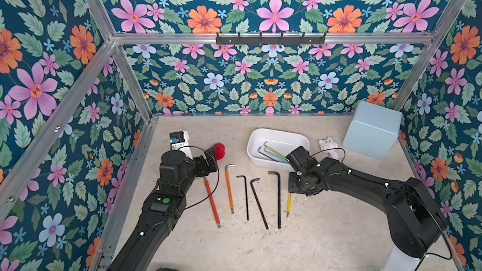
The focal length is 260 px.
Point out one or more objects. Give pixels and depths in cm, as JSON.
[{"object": "medium black hex key", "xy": [258, 200], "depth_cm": 95.2}, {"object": "small silver hex key", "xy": [258, 150], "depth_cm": 109.6}, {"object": "large black hex key", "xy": [279, 214], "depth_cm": 91.2}, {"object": "thin black hex key", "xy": [237, 176], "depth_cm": 101.7}, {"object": "red plush apple", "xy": [219, 147], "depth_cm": 109.6}, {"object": "orange handled hex key", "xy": [230, 165], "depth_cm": 105.0}]
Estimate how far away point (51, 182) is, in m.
0.72
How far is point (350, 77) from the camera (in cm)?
111.2
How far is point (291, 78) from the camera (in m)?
1.11
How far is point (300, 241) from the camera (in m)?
0.86
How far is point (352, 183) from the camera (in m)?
0.58
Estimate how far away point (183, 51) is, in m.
1.00
